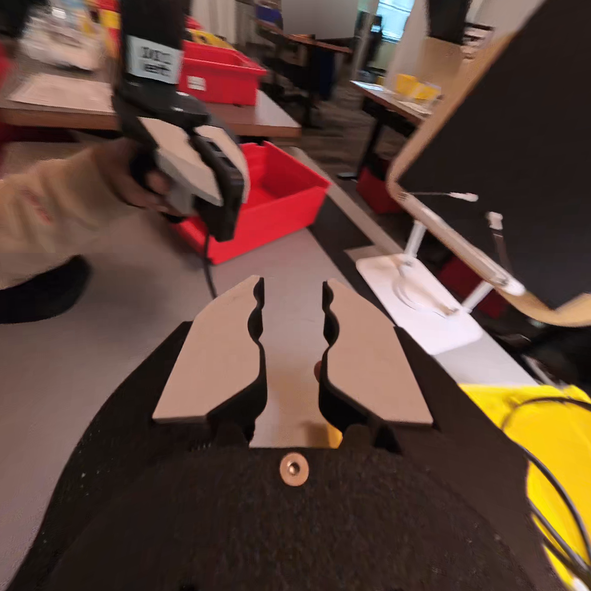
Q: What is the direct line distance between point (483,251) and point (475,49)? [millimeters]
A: 2969 mm
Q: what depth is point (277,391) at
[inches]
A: 13 in
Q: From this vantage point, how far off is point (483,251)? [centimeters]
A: 33 cm
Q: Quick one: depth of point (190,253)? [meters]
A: 0.45 m
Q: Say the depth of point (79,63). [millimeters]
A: 739 mm
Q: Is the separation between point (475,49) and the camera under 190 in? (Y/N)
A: Y
